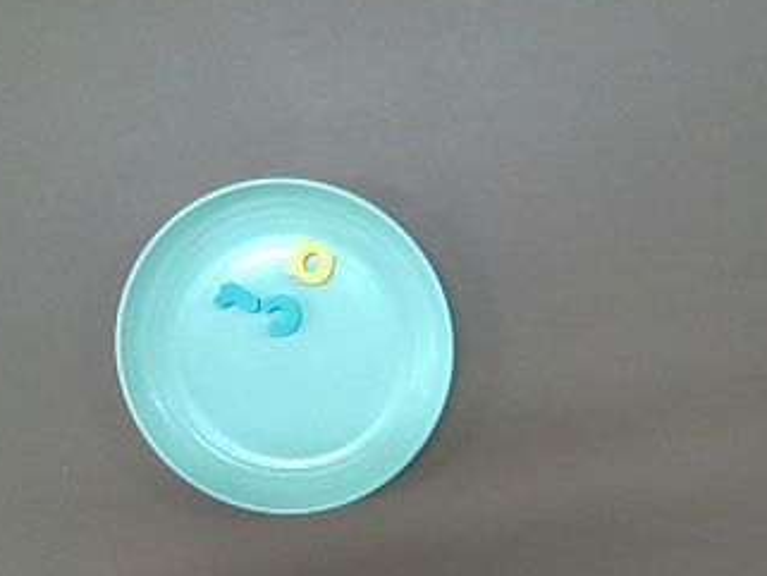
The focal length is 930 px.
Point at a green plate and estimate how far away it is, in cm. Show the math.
Position in the image: (206, 426)
Endpoints: (115, 345), (455, 345)
Size in pixels = 455 - 115 = 340 px
True size: about 19.9 cm
Distance = focal length * true size / size in pixels = 930 * 19.9 / 340 = 54.4 cm
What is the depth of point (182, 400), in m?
0.564
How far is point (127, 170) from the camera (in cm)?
55.0
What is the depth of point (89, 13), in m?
0.535
